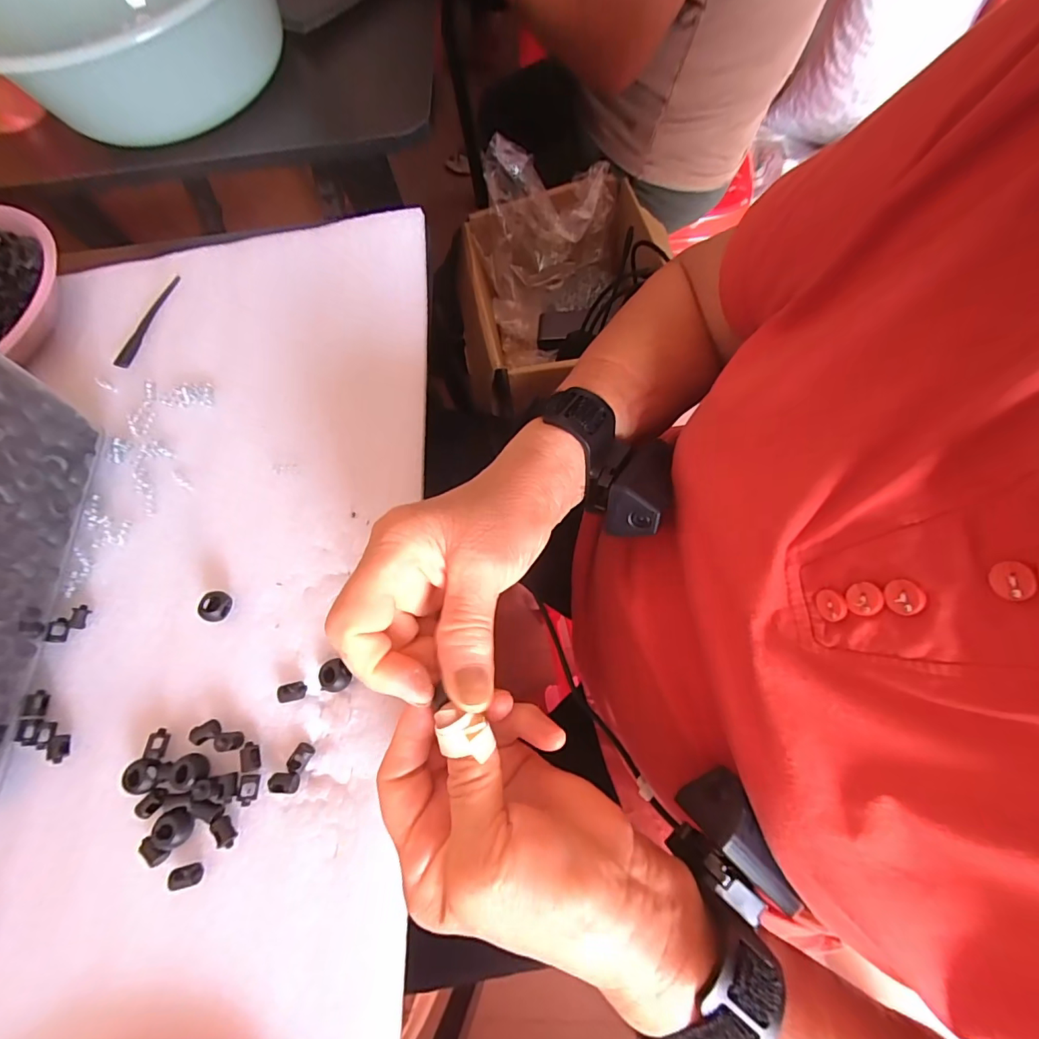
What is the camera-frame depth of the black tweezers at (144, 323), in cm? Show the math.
Edges: (179, 276), (118, 368)
Physical span across the line of sight ≈ 8.6 cm
Span in pixels = √((179 - 118)² + (368 - 276)²) = 110 px
Focal length ≈ 480 px
Depth = focal length × physical span / span in pixels = 480 × 8.6 / 110 = 37.5 cm
